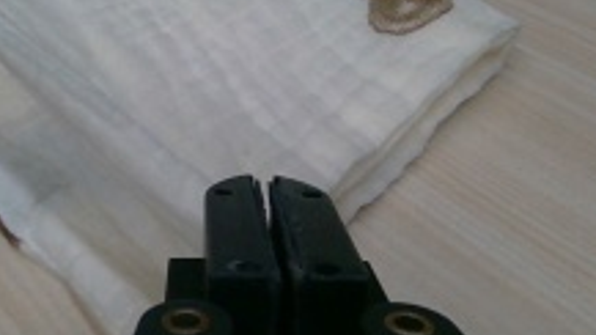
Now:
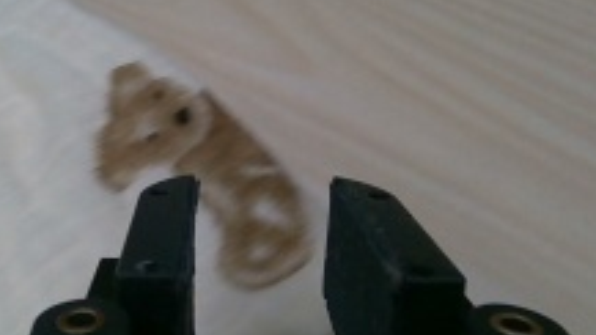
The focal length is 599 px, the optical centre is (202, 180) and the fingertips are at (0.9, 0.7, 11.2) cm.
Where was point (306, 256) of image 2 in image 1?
[449, 6]
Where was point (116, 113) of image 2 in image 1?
out of view
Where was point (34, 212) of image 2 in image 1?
out of view
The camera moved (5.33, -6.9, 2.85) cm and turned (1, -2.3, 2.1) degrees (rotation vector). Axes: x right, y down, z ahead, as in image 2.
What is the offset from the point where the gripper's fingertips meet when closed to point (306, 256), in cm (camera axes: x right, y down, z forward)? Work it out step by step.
Same point in image 1: (449, 6)
Lens distortion: small
Corrected for the turn = (449, 6) rotated by (-1, 2.3, -2.1) degrees = (470, 5)
Disparity in y = 5 − 256 = -251 px
Pixels from centre = 5 − 180 = -175 px
Depth = (focal length × move down − pixels from centre × move ahead) ÷ disparity = (599 × (-6.9) − (-175) × 2.85) ÷ (-251) = (-4133.1 − (-498.75)) ÷ (-251) = -3634.35 ÷ (-251) = 14.5 cm
Right of the camera = (x − centre x) × depth ÷ focal length = (306 − 202) × 14.5 ÷ 599 = 2.5 cm
Down from the camera = (y − centre y) × depth ÷ focal length = (256 − 180) × 14.5 ÷ 599 = 1.8 cm
Offset = (right, down, depth) − fingertips = (2.5, 1.8, 14.5) − (0.9, 0.7, 11.2) = (1.6, 1.1, 3.3) cm
Between the fingers? no
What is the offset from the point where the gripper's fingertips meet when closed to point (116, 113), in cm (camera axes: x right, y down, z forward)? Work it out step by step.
Same point in image 1: out of view, so can't triangulate
Depth ≈ 18.1 cm
Right of the camera = (x − centre x) × depth ÷ focal length = (116 − 202) × 18.1 ÷ 599 = -2.6 cm
Down from the camera = (y − centre y) × depth ÷ focal length = (113 − 180) × 18.1 ÷ 599 = -2.0 cm
Offset = (right, down, depth) − fingertips = (-2.6, -2.0, 18.1) − (0.9, 0.7, 11.2) = (-3.5, -2.7, 6.9) cm
Between the fingers? no
